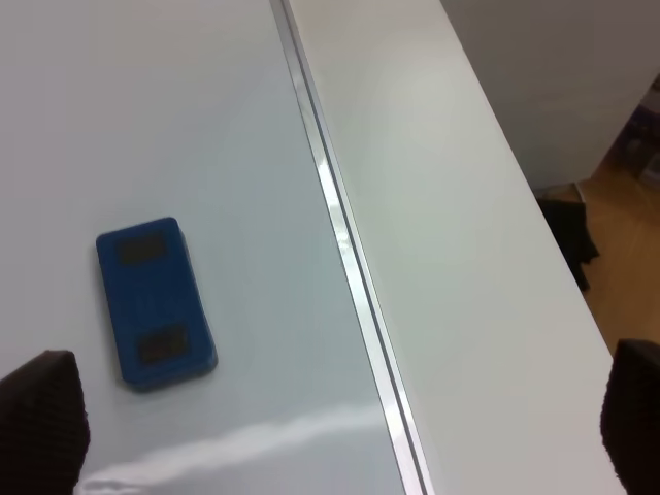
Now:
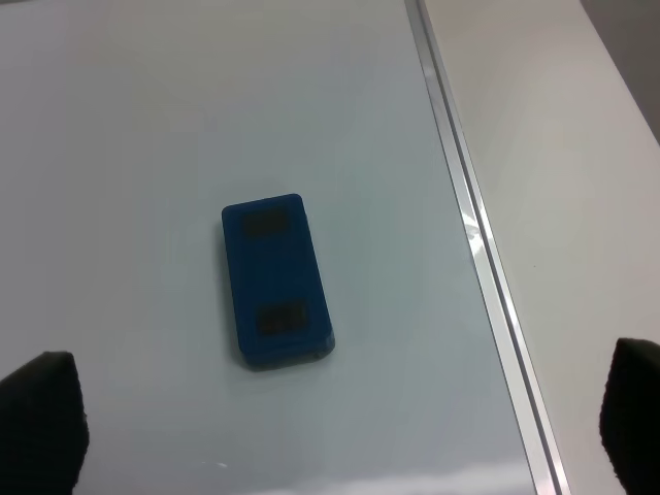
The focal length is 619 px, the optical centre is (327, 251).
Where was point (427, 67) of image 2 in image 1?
[295, 72]
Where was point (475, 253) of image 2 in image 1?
[345, 260]
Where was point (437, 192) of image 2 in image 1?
[309, 202]
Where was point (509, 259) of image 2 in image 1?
[375, 264]
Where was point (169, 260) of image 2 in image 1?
[47, 289]
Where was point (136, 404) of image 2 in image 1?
hidden
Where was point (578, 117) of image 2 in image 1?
[433, 120]
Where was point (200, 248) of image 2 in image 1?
[78, 274]
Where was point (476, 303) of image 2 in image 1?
[347, 309]
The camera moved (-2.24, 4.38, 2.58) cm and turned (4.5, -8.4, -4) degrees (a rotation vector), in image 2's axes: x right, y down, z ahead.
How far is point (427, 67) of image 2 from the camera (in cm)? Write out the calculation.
Same point in image 1: (295, 72)
Lens distortion: small
Without the rotation = (295, 72) rotated by (-4.5, 8.4, 4) degrees = (396, 124)
Parallax in y = 124 - 67 = 57 px
Pixels from centre = 124 - 251 = -127 px
Depth = (focal length * move down - pixels from centre * move ahead) / parallax = (619 * 4.38 - (-127) * 2.58) / 57 = (2711.22 - (-327.66)) / 57 = 3038.88 / 57 = 53.3 cm
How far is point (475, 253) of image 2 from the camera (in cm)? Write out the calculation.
Same point in image 1: (345, 260)
Lens distortion: small
Without the rotation = (345, 260) rotated by (-4.5, 8.4, 4) degrees = (435, 314)
Parallax in y = 314 - 253 = 61 px
Pixels from centre = 314 - 251 = 63 px
Depth = (focal length * move down - pixels from centre * move ahead) / parallax = (619 * 4.38 - 63 * 2.58) / 61 = (2711.22 - 162.54) / 61 = 2548.68 / 61 = 41.8 cm
